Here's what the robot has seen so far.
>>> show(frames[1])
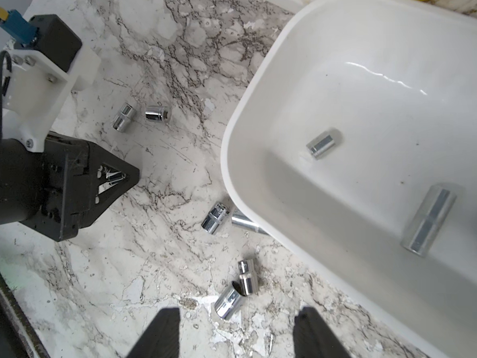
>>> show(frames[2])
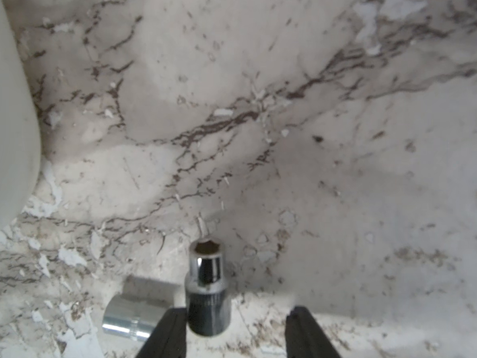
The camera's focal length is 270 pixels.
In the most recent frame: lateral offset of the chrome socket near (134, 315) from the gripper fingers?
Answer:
37 millimeters left.
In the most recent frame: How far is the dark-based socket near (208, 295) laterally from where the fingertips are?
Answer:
7 millimeters left.
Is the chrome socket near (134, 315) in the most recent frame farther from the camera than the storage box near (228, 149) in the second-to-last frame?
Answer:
No.
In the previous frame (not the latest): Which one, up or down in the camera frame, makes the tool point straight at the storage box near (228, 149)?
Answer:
Up.
